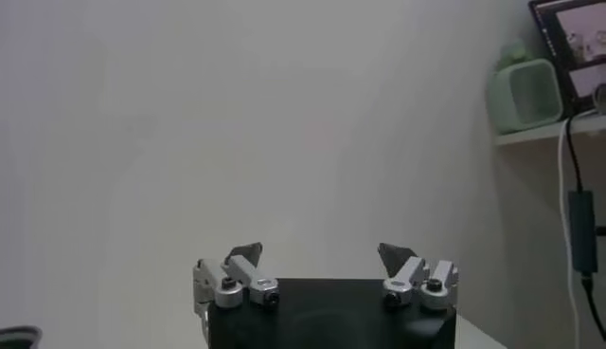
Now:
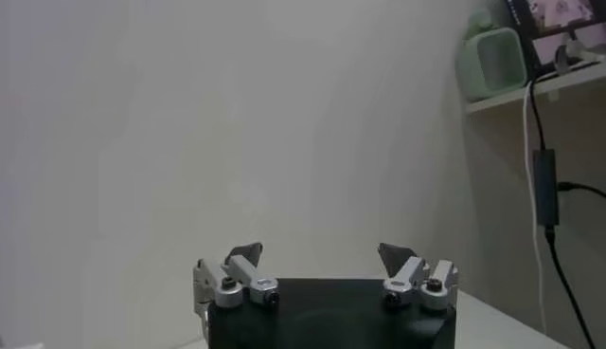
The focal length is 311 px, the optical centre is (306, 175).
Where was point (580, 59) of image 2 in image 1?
out of view
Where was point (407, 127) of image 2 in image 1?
[434, 159]
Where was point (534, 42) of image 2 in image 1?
[571, 73]
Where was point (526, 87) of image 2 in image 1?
[562, 125]
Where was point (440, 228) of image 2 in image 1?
[466, 262]
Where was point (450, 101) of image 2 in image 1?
[479, 133]
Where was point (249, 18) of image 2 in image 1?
[280, 50]
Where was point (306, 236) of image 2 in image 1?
[327, 265]
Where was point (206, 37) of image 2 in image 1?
[238, 68]
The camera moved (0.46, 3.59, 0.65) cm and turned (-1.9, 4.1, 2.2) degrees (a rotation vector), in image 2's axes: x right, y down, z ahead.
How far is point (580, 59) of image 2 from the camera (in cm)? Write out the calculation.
Same point in image 1: out of view, so can't triangulate
Depth by eye ≈ 52.2 cm
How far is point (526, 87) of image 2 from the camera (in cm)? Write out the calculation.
Same point in image 1: (562, 125)
Lens distortion: small
Without the rotation = (562, 125) rotated by (1.9, -4.1, -2.2) degrees = (526, 108)
Disparity in y = 108 − 87 = 21 px
Pixels from centre = 108 − 175 = -67 px
Depth = (focal length × move down − pixels from centre × move ahead) ÷ disparity = (311 × 3.59 − (-67) × 0.65) ÷ 21 = (1116.49 − (-43.55)) ÷ 21 = 1160.04 ÷ 21 = 55.2 cm
